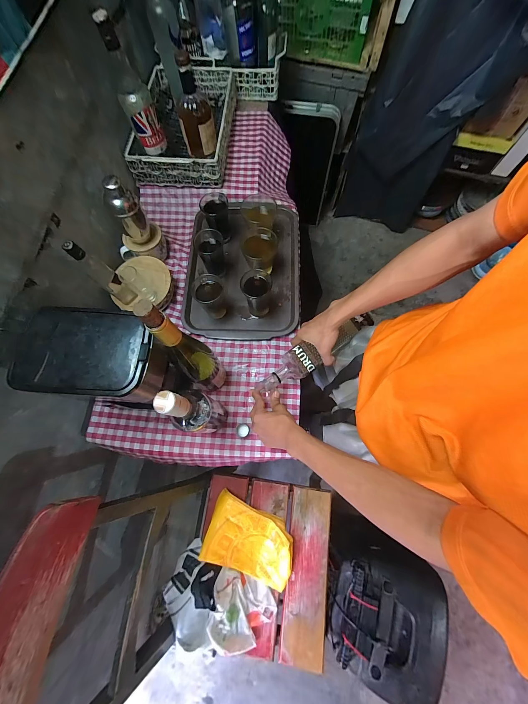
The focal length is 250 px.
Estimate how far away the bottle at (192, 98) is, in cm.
65.7
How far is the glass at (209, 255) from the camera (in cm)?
65.1
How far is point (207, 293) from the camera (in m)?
0.583
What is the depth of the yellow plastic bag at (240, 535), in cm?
70.4
